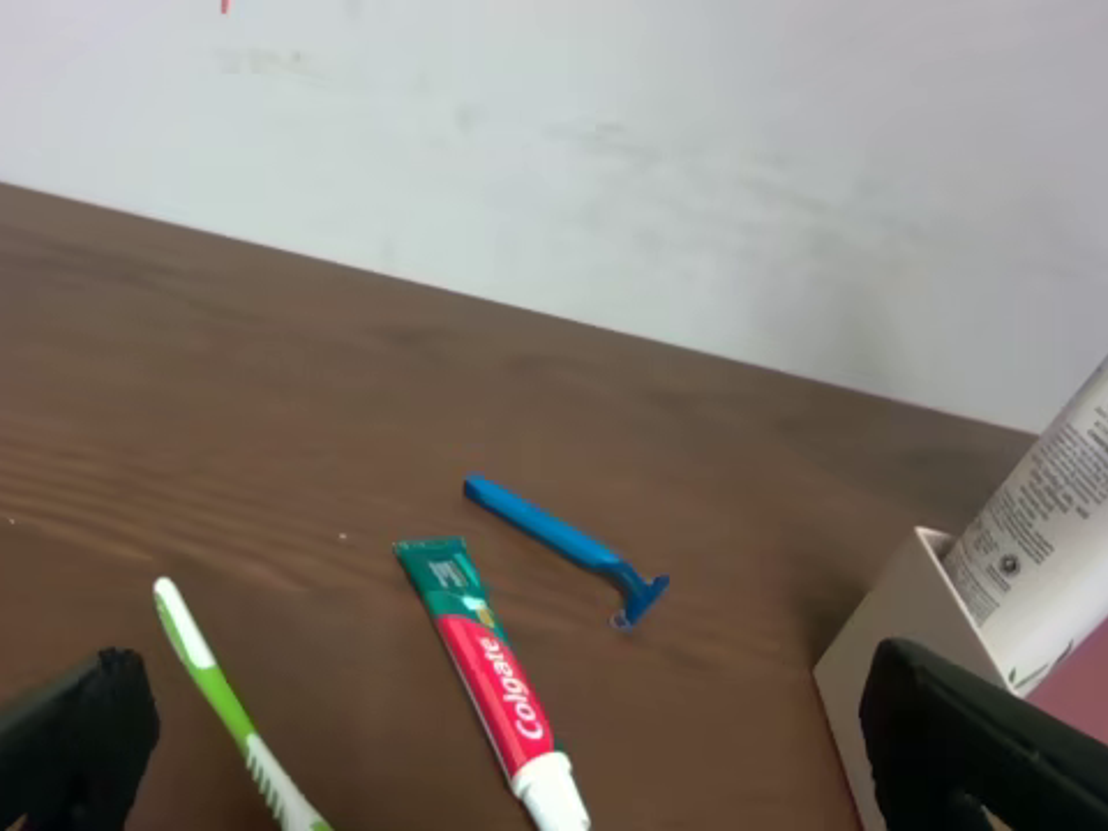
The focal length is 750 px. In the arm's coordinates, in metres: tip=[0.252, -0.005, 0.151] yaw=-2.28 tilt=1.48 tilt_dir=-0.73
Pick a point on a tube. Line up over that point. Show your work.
Tube: pixel (1102, 504)
Going straight down, the gripper lands: below the picture
Offset right in the picture ≈ 0.207 m
Offset up in the picture ≈ 0.125 m
Picture right, in the arm's axes = (cos(yaw), sin(yaw)) = (cos(-2.28), sin(-2.28)) = (-0.651, -0.759)
Picture up, in the arm's axes = (-sin(yaw), cos(yaw)) = (0.759, -0.651)
Move = offset right × picture right + offset up × picture up = 0.207 × (-0.651, -0.759) + 0.125 × (0.759, -0.651) = (-0.040, -0.238) m
Target = tip + move = (0.252, -0.005) + (-0.040, -0.238) = (0.212, -0.243) m
Length of the move = √((-0.040)² + (-0.238)²) = 0.241 m
Lined up before the move (within 0.02 m)? 0.241 ≥ 0.02, so no
